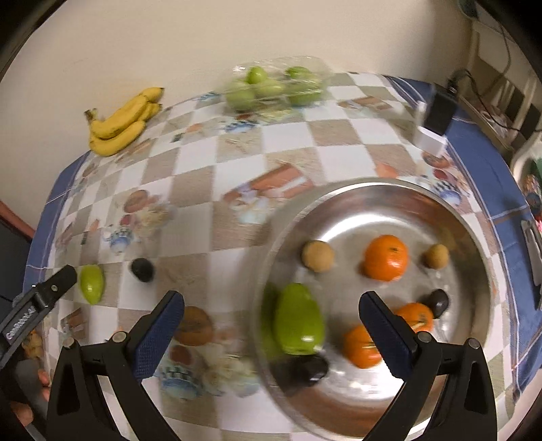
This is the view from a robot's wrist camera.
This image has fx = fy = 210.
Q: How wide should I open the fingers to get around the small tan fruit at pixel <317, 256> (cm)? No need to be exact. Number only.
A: 3
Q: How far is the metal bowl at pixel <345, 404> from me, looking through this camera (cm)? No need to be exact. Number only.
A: 12
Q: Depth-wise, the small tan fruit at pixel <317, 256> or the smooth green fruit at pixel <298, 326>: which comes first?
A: smooth green fruit
